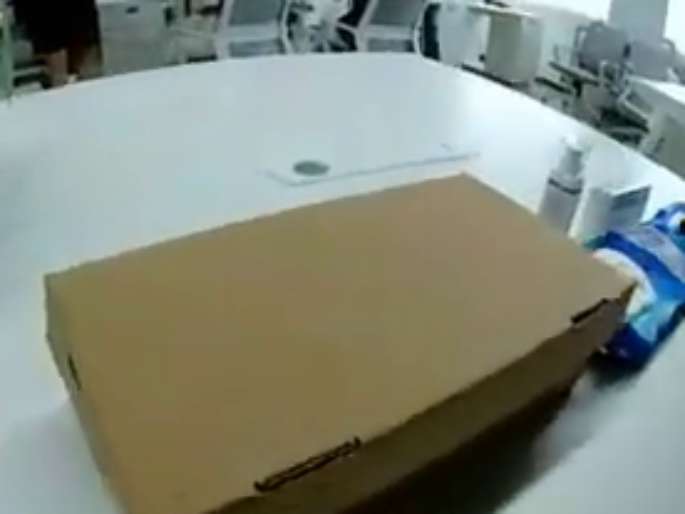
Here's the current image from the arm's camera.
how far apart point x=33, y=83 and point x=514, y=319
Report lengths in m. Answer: 3.17 m.
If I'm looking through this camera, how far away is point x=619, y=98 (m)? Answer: 3.75 m.
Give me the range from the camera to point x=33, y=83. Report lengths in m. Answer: 2.58 m.
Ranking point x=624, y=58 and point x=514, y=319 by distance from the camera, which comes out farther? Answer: Point x=624, y=58.
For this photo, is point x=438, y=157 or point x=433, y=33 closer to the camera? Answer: Point x=438, y=157.
